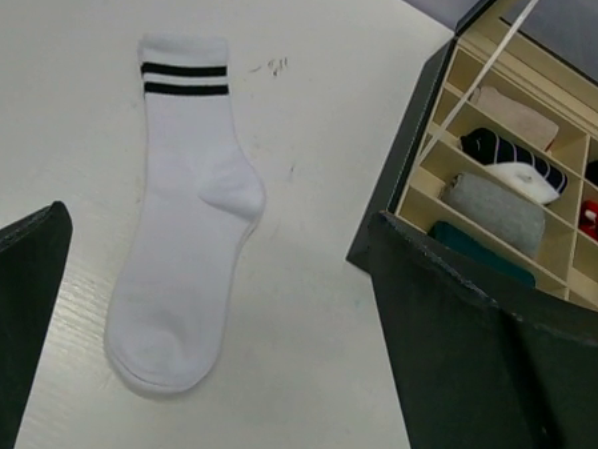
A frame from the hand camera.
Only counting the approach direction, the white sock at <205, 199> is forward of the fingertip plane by 15 cm.
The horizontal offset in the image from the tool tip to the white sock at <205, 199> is 2 cm to the left.
